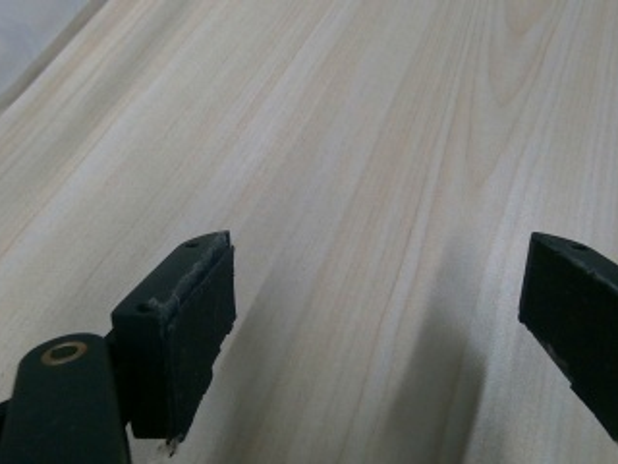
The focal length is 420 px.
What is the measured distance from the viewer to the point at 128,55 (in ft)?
0.521

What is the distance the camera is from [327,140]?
145 millimetres

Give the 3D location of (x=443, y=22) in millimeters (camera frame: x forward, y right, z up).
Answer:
(174, 57, 89)

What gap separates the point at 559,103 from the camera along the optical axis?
15.6cm

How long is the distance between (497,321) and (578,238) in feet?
0.141

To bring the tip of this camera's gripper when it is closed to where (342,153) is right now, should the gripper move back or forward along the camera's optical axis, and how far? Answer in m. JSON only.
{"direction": "forward", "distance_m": 0.030}

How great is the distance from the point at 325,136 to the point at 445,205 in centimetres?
4.7

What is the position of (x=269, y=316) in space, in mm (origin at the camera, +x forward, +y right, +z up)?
(118, -11, -23)

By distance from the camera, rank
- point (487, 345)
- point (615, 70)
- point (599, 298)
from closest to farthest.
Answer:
point (599, 298)
point (487, 345)
point (615, 70)

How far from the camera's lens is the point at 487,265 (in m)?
0.126

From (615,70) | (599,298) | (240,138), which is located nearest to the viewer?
(599,298)

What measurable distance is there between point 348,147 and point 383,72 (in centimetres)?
3.9

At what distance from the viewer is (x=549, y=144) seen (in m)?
0.147

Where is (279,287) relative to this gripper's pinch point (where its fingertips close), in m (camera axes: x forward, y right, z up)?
(0.010, -0.027, -0.008)

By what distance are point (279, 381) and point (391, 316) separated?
36mm

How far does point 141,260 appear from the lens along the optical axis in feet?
0.409

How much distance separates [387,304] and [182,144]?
0.085 m

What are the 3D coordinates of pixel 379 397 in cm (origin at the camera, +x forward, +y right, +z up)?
(10.9, 1.9, -4.4)

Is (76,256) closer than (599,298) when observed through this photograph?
No

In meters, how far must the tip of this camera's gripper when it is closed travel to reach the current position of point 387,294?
0.015

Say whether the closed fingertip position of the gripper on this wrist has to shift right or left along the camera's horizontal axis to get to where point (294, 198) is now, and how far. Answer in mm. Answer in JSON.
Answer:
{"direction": "left", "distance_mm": 23}

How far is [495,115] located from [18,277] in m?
0.163

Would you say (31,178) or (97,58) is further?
(97,58)

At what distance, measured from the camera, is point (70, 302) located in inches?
4.68

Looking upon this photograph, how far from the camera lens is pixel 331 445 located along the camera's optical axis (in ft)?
0.343

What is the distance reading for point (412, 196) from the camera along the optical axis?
0.136 m

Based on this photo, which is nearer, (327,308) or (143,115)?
(327,308)
